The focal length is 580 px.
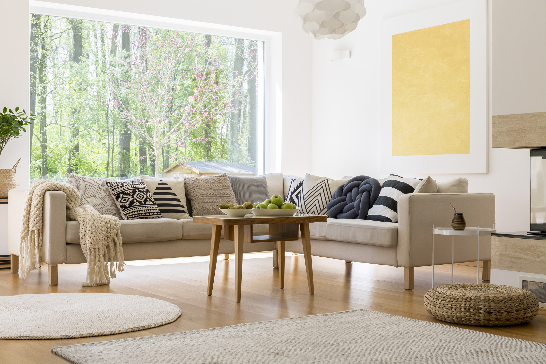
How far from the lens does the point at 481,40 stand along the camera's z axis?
5.13 metres

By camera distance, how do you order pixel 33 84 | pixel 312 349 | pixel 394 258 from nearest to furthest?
1. pixel 312 349
2. pixel 394 258
3. pixel 33 84

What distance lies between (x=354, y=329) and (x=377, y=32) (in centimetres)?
425

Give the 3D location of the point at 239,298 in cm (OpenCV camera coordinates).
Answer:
(-19, 68, 337)

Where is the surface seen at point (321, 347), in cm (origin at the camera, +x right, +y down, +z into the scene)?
(19, 67, 233)

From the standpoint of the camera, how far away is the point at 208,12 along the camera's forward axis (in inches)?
248

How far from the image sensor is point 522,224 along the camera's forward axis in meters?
4.80

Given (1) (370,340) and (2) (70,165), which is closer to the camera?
(1) (370,340)

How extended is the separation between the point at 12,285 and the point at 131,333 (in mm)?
1755

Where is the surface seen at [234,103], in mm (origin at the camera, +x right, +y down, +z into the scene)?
(-444, -920, 6750)

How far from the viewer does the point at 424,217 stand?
398cm

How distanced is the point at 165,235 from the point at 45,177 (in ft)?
6.22

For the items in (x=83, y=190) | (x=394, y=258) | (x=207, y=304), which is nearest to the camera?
(x=207, y=304)

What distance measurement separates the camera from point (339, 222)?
4395 mm

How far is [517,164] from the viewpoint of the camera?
190 inches

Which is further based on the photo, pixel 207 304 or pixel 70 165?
pixel 70 165

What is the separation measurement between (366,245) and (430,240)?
45 centimetres

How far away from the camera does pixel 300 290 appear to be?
12.4 feet

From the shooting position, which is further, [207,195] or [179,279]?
[207,195]

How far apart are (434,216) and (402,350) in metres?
1.90

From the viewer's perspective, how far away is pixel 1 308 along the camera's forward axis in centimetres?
307

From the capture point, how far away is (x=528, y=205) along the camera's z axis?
480 cm

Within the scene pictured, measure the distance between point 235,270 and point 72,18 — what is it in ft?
12.1
